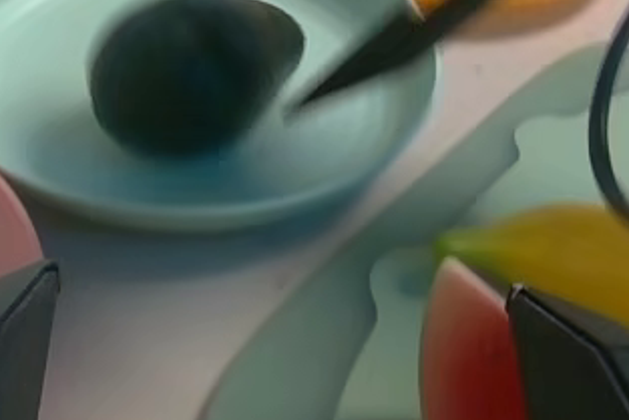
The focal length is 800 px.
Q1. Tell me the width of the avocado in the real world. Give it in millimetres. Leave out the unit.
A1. 64

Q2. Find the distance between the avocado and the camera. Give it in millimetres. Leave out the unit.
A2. 246

